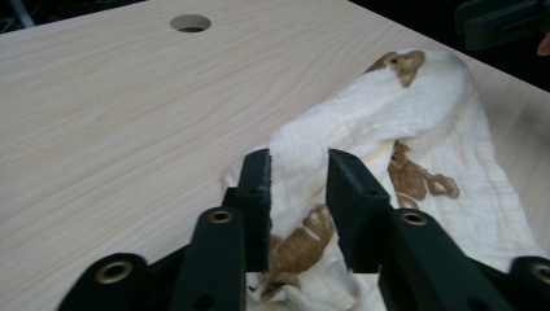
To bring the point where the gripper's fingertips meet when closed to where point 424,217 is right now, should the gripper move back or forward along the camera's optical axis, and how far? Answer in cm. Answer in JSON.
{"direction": "back", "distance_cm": 4.2}

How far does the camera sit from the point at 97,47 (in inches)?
11.64

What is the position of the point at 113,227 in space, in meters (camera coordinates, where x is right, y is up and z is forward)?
(-0.100, -0.046, 0.175)

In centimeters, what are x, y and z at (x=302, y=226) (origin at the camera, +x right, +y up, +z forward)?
(1.8, -4.3, 16.9)

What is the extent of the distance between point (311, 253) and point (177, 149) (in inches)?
5.09

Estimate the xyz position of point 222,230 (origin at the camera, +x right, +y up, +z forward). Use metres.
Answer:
(-0.012, -0.018, 0.066)

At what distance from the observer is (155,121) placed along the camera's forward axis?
236mm

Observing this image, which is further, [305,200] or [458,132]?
[458,132]

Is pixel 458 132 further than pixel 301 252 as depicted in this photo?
Yes

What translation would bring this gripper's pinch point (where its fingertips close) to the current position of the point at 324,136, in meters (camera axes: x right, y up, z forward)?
(0.029, 0.021, 0.106)

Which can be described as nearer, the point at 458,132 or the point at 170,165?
the point at 170,165

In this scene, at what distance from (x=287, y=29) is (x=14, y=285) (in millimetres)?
355

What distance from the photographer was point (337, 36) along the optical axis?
36.7 centimetres

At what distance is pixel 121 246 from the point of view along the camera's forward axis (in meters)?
0.17

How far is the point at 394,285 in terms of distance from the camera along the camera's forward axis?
6.7 cm

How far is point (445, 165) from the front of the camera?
0.24 m

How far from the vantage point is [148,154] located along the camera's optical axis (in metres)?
0.21

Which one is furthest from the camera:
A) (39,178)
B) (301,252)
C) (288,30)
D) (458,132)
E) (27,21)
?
(27,21)

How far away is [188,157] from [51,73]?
0.17m

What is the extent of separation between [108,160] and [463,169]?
0.29m

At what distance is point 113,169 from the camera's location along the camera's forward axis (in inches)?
7.94

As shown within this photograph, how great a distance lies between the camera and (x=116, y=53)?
29.1 centimetres

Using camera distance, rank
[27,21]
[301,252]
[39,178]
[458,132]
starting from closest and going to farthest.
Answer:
[301,252], [39,178], [458,132], [27,21]

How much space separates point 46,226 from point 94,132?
79 millimetres

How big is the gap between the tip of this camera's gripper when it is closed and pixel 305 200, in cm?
9.1

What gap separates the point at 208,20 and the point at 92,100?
0.19 meters

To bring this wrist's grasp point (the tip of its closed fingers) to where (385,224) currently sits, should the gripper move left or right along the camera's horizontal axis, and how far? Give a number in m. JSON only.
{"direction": "right", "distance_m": 0.018}
